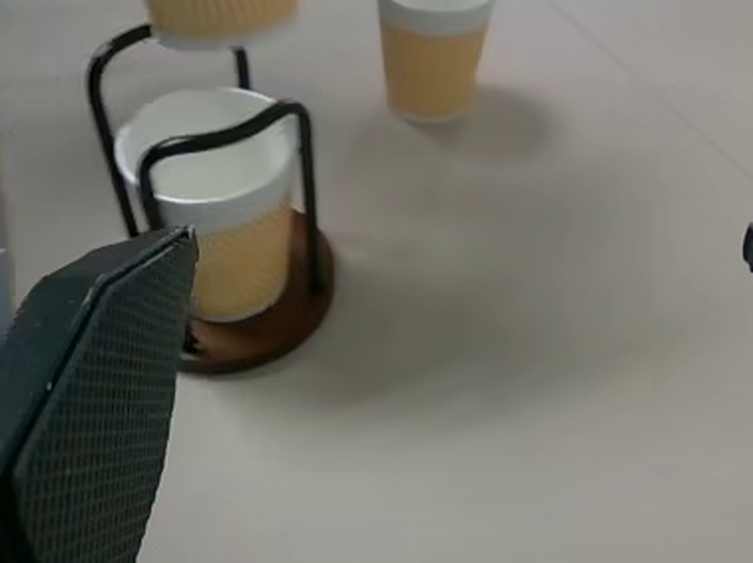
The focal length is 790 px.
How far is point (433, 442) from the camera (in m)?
0.321
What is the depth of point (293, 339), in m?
0.348
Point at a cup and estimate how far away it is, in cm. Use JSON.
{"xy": [441, 68], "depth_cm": 43.9}
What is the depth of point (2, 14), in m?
0.543
